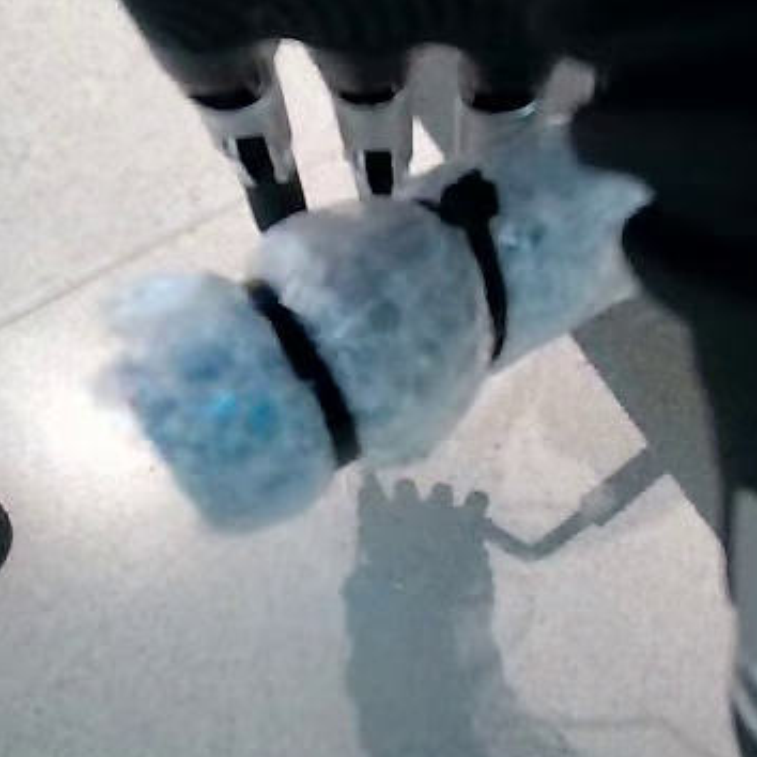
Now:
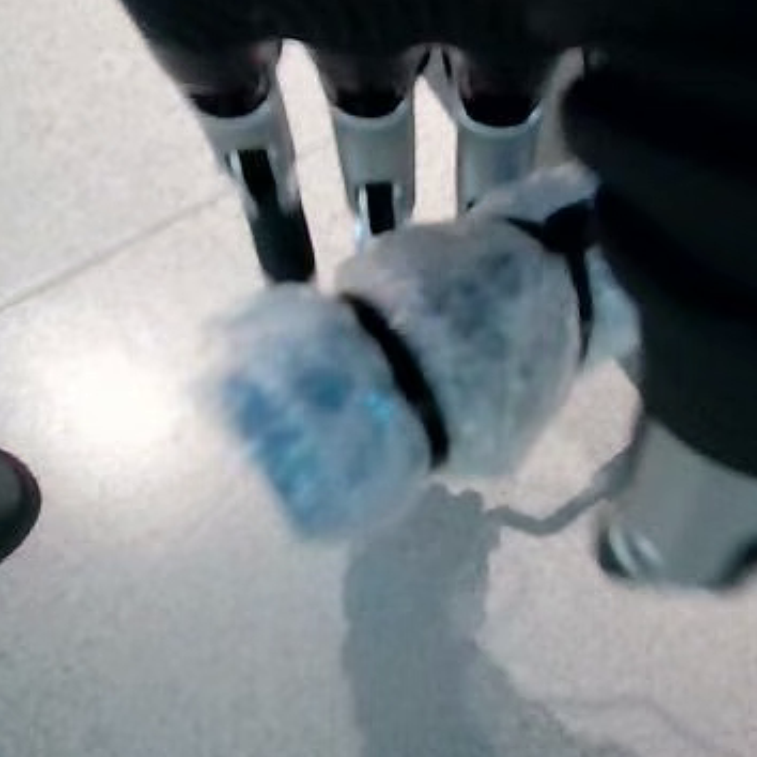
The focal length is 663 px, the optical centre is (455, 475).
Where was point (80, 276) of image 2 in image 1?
[54, 305]
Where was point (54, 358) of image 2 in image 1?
[27, 388]
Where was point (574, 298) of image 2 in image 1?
moved
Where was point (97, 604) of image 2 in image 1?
[70, 641]
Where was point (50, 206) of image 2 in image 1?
[24, 234]
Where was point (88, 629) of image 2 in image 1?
[60, 668]
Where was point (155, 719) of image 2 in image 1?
out of view
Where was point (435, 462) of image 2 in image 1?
moved
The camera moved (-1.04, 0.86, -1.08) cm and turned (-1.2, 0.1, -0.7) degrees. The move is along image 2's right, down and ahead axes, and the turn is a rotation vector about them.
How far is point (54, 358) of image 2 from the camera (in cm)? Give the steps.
In image 1: (27, 388)
Lens distortion: small
Corrected for the turn = (27, 388) rotated by (1.2, -0.1, 0.7) degrees = (25, 368)
Shift in x = 25 - 54 = -29 px
Pixels from centre = 25 - 455 = -430 px
Depth = (focal length * move right - pixels from centre * move ahead) / shift = (663 * (-1.04) - (-430) * (-1.08)) / (-29) = (-689.52 - 464.4) / (-29) = -1153.92 / (-29) = 39.8 cm
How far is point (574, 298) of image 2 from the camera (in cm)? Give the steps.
In image 1: it moved, so can't triangulate
Estimated depth ~ 14.3 cm
